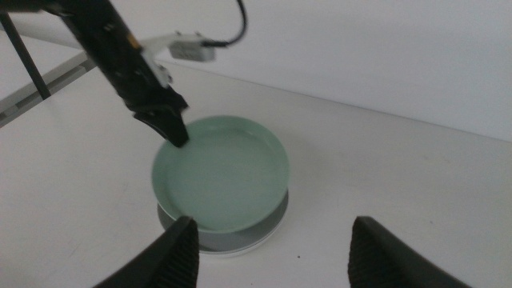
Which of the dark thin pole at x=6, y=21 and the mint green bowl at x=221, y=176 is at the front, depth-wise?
the mint green bowl
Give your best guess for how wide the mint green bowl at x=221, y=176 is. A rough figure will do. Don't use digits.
seven inches
